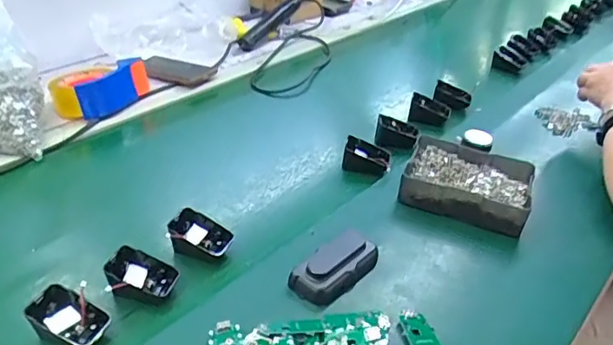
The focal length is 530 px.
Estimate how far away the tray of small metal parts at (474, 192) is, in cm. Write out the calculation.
Edges: (404, 169), (531, 206)
True span ≈ 17.6 cm
Span in the image = √((531 − 404)² + (206 − 169)²) = 132 px
Distance from the camera = focal length × true span ÷ span in the image = 530 × 17.6 ÷ 132 = 70.7 cm
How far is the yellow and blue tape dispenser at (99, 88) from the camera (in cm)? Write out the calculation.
Edges: (52, 103), (148, 79)
True span ≈ 16.4 cm
Span in the image = √((148 − 52)² + (103 − 79)²) = 99 px
Distance from the camera = focal length × true span ÷ span in the image = 530 × 16.4 ÷ 99 = 87.8 cm
